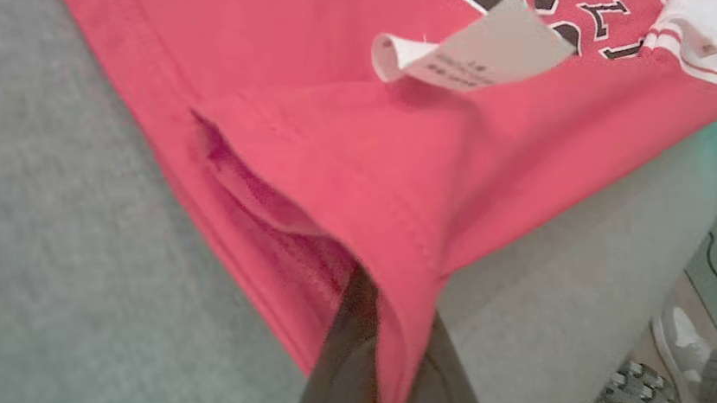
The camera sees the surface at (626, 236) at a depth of 23.1 centimeters.
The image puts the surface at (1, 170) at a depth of 10.4 centimeters.
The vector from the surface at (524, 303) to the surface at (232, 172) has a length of 13.6 centimeters.
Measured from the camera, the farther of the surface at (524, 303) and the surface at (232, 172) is the surface at (524, 303).
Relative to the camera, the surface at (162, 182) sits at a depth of 12.0 centimeters.
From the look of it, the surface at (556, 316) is 18.9 centimeters from the camera.
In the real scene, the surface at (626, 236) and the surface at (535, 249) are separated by 8.4 centimeters, point to point.
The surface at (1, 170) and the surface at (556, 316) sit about 20.7 centimeters from each other.
